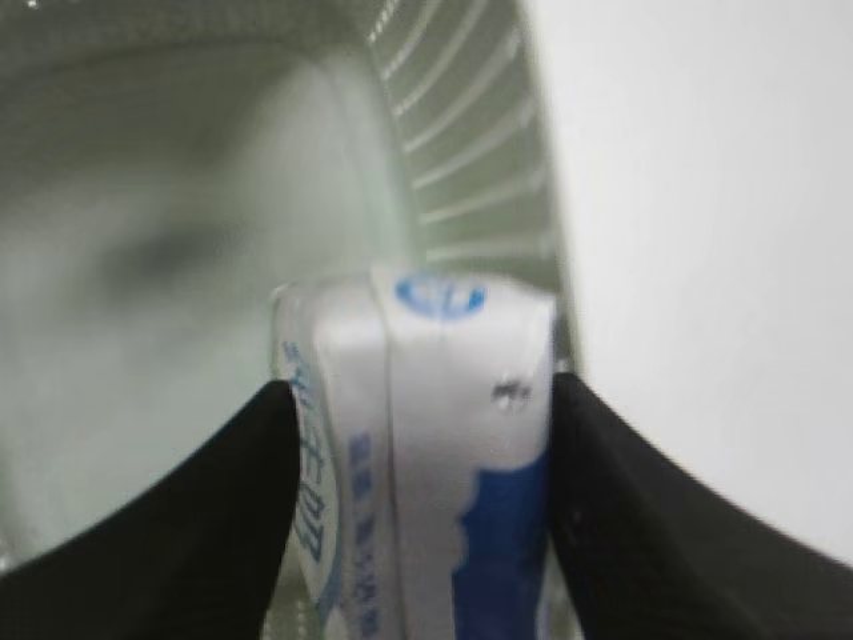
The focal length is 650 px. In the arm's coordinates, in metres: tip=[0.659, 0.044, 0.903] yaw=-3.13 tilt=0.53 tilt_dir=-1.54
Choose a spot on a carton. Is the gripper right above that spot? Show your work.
Carton: at (420, 442)
Going straight down, the gripper lands at: (423, 432)
Offset right in the image: about -0.001 m
Offset up in the image: about 0.001 m
Image right, in the arm's axes = (cos(yaw), sin(yaw)) = (cos(-3.13), sin(-3.13)) = (-1.000, -0.012)
Image up, in the arm's axes = (-sin(yaw), cos(yaw)) = (0.012, -1.000)
Move = offset right * image right + offset up * image up = -0.001 * (-1.000, -0.012) + 0.001 * (0.012, -1.000) = (0.001, -0.001) m
New position = tip + move = (0.659, 0.044) + (0.001, -0.001) = (0.660, 0.043) m
Distance to move = sqrt(0.001^2 + (-0.001)^2) = 0.001 m
Lined up (within 0.02 m)? 0.001 < 0.02, so yes
